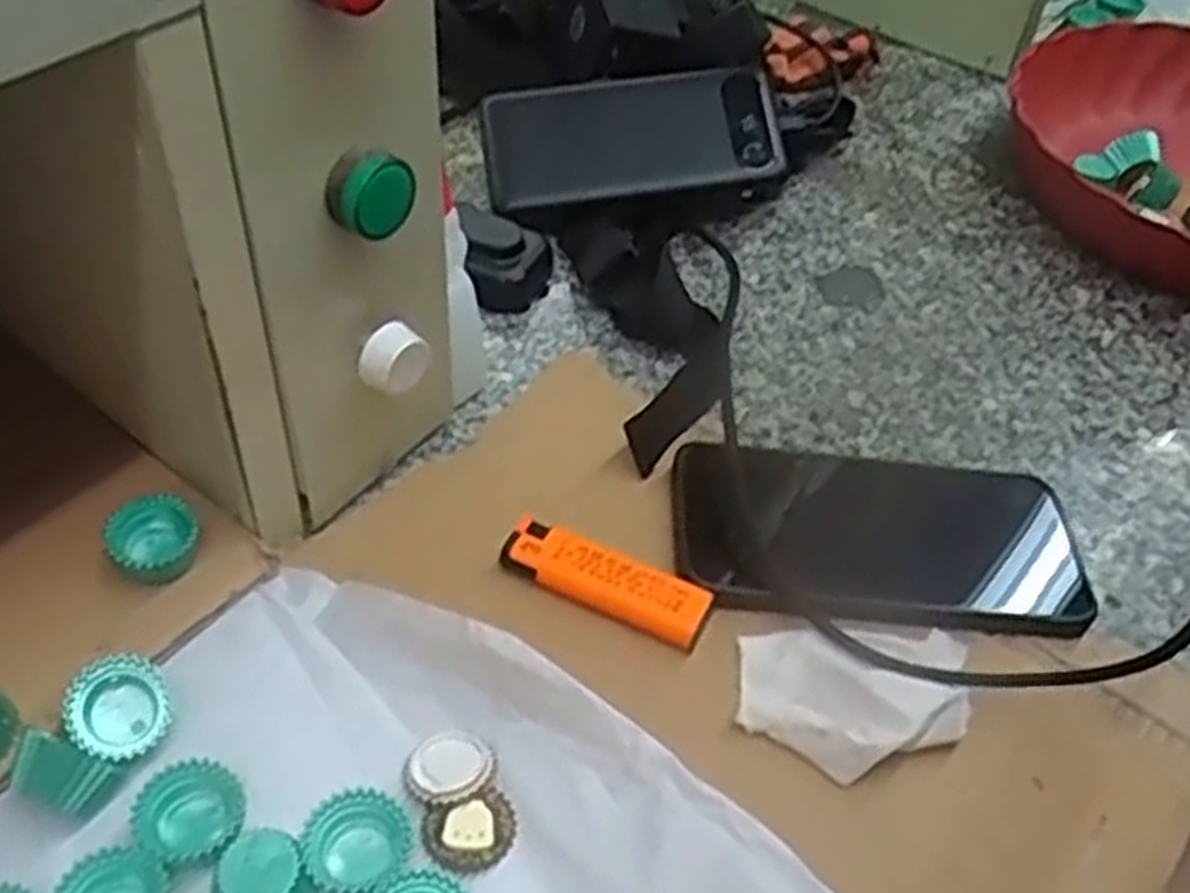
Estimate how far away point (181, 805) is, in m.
0.344
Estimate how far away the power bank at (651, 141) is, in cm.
59.5
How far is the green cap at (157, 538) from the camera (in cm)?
41.1
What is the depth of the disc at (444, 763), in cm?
36.8
